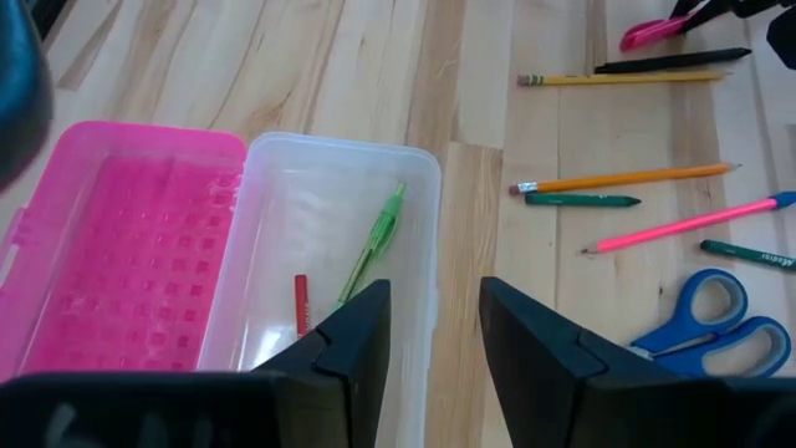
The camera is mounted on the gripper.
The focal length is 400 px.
**what's the forward distance to the pink pen at (775, 203) from the fingertips along the tool axis
Use a full sentence.**
Along the tool axis, the pink pen at (775, 203) sits beyond the tool tip by 19.9cm.

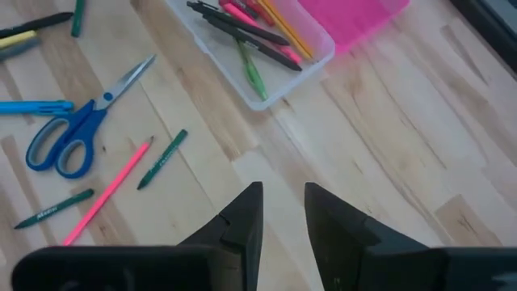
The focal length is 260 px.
**what's the forward distance to the pink pencil at (73, 237) from the fingertips along the tool axis
Use a full sentence.**
Along the tool axis, the pink pencil at (73, 237) sits beyond the tool tip by 14.0cm.

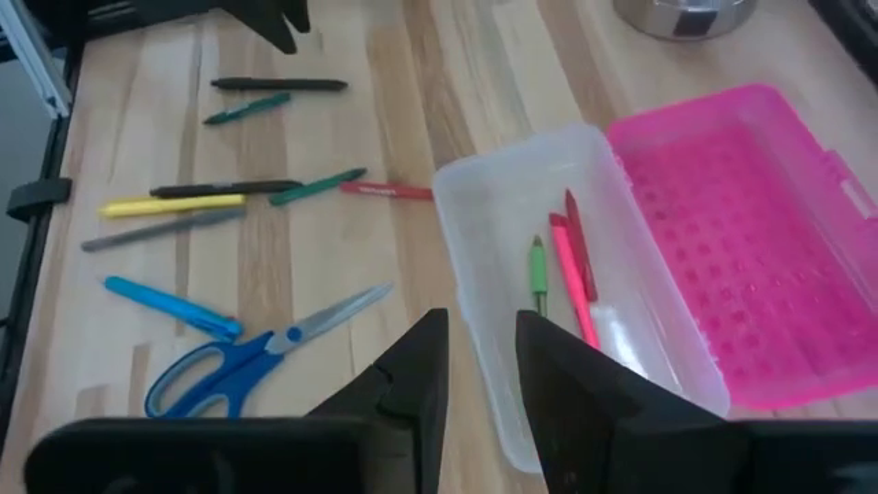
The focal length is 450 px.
**what's the forward distance to the pink pen at (559, 221) from the fingertips along the tool axis
Use a full sentence.**
Along the tool axis, the pink pen at (559, 221) sits beyond the tool tip by 22.2cm.

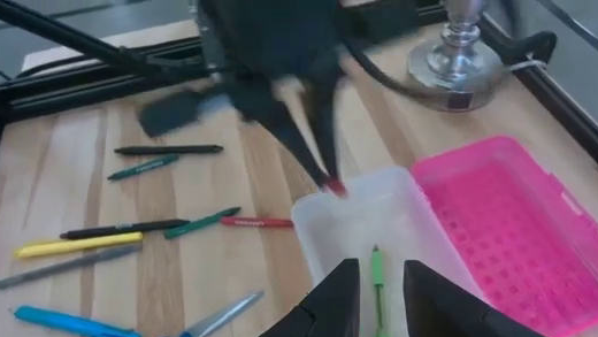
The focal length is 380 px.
**what's the forward distance to the green pen at (173, 234) from the fingertips along the tool axis
Use a full sentence.**
Along the tool axis, the green pen at (173, 234) sits beyond the tool tip by 27.9cm.

